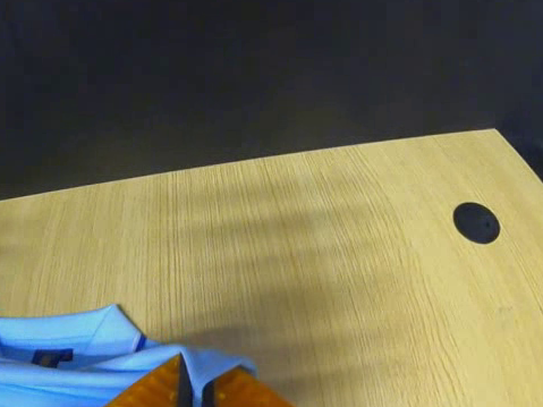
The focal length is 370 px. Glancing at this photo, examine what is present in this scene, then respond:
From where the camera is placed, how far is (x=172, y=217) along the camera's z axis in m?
0.33

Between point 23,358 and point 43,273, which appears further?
point 43,273

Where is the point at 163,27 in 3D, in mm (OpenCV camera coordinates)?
(-68, -139, 217)

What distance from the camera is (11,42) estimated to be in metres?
0.19

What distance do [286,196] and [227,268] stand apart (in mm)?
99

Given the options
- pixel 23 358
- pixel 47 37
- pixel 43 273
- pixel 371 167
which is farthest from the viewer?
pixel 371 167

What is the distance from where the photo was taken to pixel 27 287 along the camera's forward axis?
27.2 centimetres

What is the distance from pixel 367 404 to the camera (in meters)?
0.21

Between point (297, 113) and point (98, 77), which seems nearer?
point (98, 77)

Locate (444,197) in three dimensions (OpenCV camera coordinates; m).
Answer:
(0.176, -0.006, 0.337)

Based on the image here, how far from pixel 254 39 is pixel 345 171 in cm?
17.9

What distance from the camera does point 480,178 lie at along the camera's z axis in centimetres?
35.2

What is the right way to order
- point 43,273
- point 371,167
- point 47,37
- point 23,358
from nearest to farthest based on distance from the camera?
point 47,37 < point 23,358 < point 43,273 < point 371,167

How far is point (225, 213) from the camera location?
33.1 centimetres

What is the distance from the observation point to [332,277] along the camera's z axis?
28.3 cm

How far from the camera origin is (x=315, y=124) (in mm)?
340

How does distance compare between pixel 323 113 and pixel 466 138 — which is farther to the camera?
pixel 466 138

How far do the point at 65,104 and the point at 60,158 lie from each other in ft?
0.26

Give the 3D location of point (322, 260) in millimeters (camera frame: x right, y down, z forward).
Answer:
(43, 52, 295)

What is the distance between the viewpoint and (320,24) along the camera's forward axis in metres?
0.24

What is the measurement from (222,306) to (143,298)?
0.215 ft

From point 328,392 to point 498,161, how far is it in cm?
33.9

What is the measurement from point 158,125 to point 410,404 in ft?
1.07
